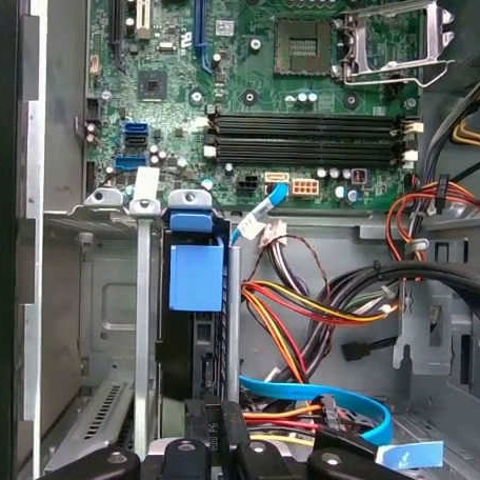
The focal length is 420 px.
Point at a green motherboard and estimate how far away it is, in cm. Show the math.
Pixel: (225, 74)
Edge pixels: (88, 101), (416, 106)
Span in pixels = sqrt((416 - 88)**2 + (106 - 101)**2) = 328 px
Physical span ~ 23.8 cm
Distance from the camera = focal length * physical span / span in pixels = 420 * 23.8 / 328 = 30.5 cm
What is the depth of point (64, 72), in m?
0.259
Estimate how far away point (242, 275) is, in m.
0.314
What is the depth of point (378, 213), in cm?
31.0
